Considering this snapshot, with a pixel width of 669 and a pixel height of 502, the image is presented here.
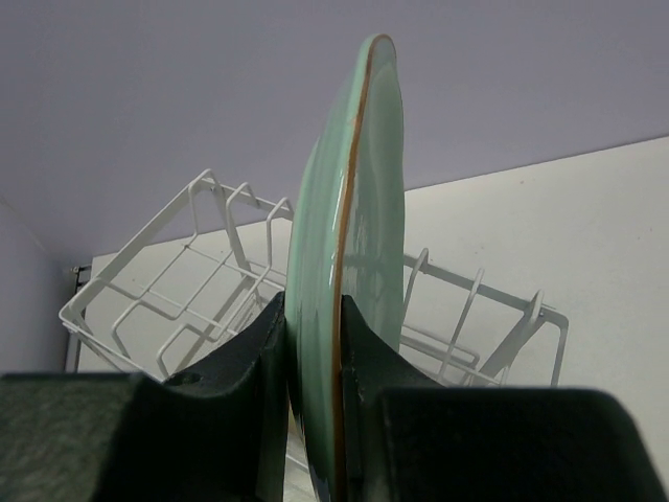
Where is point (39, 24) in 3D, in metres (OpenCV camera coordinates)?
(-0.271, -0.211, 0.374)

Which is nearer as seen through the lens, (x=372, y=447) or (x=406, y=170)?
(x=372, y=447)

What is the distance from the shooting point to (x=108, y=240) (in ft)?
1.958

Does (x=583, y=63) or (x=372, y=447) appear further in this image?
(x=583, y=63)

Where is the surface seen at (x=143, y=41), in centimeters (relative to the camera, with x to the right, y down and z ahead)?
(-19.0, -21.3, 40.6)

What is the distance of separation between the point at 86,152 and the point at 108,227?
13.1 centimetres

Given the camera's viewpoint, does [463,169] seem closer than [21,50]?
No

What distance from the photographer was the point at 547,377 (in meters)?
0.484

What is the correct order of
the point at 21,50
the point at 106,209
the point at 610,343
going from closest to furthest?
the point at 21,50, the point at 610,343, the point at 106,209

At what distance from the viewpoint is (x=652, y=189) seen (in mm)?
673

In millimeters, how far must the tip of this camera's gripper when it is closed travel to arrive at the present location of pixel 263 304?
415

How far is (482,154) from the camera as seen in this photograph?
0.657m

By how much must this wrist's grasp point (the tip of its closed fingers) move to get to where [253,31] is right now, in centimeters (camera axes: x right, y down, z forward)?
(-7.7, -25.0, 27.6)

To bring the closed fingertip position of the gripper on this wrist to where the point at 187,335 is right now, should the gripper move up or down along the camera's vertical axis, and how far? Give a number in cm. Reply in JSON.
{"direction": "down", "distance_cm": 8.8}

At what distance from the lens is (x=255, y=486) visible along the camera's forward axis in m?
0.074

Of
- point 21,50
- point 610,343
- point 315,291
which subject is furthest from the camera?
point 610,343

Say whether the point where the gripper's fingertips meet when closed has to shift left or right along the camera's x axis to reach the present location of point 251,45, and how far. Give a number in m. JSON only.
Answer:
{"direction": "left", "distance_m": 0.082}

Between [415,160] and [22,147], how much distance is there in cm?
51.0

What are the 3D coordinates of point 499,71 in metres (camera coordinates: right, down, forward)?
(0.222, -0.243, 0.542)

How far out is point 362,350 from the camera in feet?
0.301

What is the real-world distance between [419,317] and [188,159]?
364 millimetres

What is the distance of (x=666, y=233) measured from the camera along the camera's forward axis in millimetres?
615

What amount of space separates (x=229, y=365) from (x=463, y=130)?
0.603 meters

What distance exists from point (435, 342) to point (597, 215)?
1.174 feet

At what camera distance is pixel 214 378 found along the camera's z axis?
2.98 inches

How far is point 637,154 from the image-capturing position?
727 millimetres

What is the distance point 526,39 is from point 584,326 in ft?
1.233
